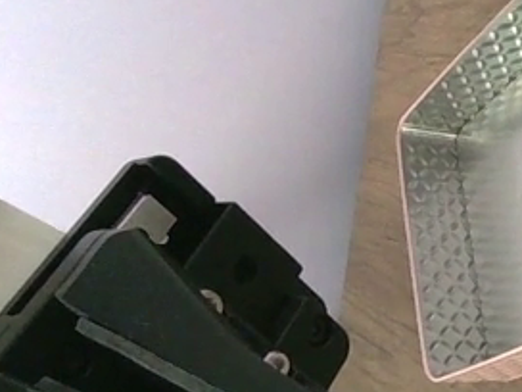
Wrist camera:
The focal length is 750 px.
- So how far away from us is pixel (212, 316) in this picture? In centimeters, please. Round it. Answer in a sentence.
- In this image, the depth of pixel (212, 316) is roughly 13cm.
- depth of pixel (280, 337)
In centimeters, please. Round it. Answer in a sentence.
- The camera sees pixel (280, 337) at a depth of 18cm.
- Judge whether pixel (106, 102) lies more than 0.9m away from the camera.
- no
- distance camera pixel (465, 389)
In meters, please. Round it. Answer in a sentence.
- Pixel (465, 389) lies at roughly 0.47m from the camera.
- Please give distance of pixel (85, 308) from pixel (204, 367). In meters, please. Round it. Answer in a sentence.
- Measured point to point, pixel (85, 308) and pixel (204, 367) are 0.03m apart.
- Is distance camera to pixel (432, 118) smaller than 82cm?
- yes
